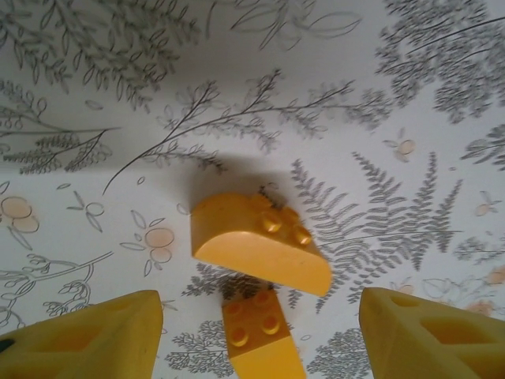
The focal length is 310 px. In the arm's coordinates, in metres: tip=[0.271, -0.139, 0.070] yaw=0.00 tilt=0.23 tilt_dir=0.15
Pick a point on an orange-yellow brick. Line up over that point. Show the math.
Orange-yellow brick: at (262, 349)
Going straight down, the gripper lands at: (244, 253)
Error right in the image ~ 0.007 m
Error up in the image ~ -0.057 m
Image right, in the arm's axes = (cos(yaw), sin(yaw)) = (cos(0.00), sin(0.00)) = (1.000, 0.000)
Image up, in the arm's axes = (-sin(yaw), cos(yaw)) = (0.000, 1.000)
Move = error right * image right + error up * image up = 0.007 * (1.000, 0.000) + (-0.057) * (0.000, 1.000) = (0.007, -0.057) m
Goal = tip + move = (0.271, -0.139) + (0.007, -0.057) = (0.278, -0.196) m
Length of the move = sqrt(0.007**2 + (-0.057)**2) = 0.057 m
Lined up before moving (within 0.02 m)? 0.057 >= 0.02, so no
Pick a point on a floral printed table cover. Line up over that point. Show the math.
Floral printed table cover: at (355, 112)
Going straight down, the gripper lands at: (244, 253)
Error right in the image ~ 0.057 m
Error up in the image ~ 0.045 m
Image right, in the arm's axes = (cos(yaw), sin(yaw)) = (cos(0.00), sin(0.00)) = (1.000, 0.000)
Image up, in the arm's axes = (-sin(yaw), cos(yaw)) = (0.000, 1.000)
Move = error right * image right + error up * image up = 0.057 * (1.000, 0.000) + 0.045 * (0.000, 1.000) = (0.057, 0.045) m
Goal = tip + move = (0.271, -0.139) + (0.057, 0.045) = (0.328, -0.094) m
Length of the move = sqrt(0.057**2 + 0.045**2) = 0.073 m
Lined up before moving (within 0.02 m)? 0.073 >= 0.02, so no
